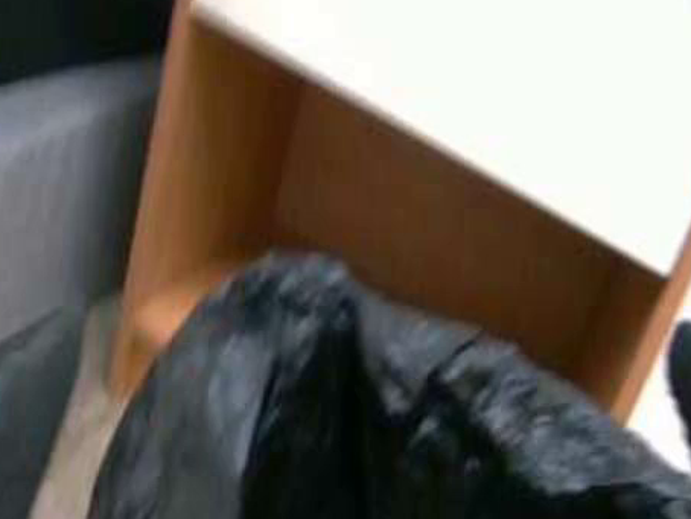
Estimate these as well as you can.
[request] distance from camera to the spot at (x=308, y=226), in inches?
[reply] 35.8
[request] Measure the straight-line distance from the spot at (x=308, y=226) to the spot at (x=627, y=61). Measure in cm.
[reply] 49.3
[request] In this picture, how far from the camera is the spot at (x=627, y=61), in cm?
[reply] 47.2
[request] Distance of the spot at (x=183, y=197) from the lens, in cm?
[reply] 65.2
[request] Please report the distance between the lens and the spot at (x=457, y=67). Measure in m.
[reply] 0.505
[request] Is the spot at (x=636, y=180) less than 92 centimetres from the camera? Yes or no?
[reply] Yes
